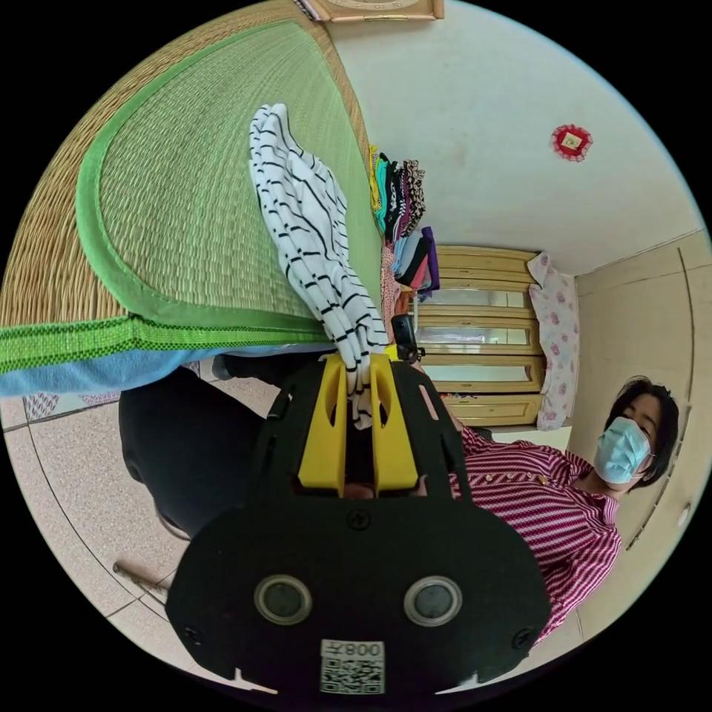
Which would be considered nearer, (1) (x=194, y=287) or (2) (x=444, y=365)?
(1) (x=194, y=287)

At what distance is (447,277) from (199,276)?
1997 mm

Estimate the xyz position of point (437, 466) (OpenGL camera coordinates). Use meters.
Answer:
(0.028, -0.036, -0.065)

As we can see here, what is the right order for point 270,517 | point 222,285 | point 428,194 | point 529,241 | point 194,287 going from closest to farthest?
1. point 270,517
2. point 194,287
3. point 222,285
4. point 428,194
5. point 529,241

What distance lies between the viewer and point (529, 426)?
1.70 m

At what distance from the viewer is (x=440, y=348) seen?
185.8cm

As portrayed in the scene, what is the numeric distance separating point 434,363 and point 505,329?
775mm

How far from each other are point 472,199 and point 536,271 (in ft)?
3.52

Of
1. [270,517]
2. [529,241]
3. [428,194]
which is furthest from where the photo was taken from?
[529,241]

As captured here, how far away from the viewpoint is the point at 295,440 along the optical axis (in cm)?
7.3

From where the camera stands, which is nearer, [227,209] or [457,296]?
[227,209]

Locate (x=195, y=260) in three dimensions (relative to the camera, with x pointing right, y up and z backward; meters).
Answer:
(-0.102, 0.063, -0.096)

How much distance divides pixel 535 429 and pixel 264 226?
100.90 inches

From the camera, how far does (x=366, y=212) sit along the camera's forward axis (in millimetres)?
665

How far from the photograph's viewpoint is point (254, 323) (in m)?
0.15

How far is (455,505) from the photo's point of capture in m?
0.05

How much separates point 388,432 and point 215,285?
0.453 ft

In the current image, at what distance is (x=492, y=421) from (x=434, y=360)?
0.87 m

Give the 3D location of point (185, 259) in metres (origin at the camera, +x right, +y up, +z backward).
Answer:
(-0.104, 0.061, -0.089)

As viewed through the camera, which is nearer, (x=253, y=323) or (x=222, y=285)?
(x=222, y=285)

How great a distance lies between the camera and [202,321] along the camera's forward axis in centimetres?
10.7

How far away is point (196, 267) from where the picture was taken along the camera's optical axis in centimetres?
9.8

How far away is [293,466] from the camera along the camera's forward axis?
2.54 inches
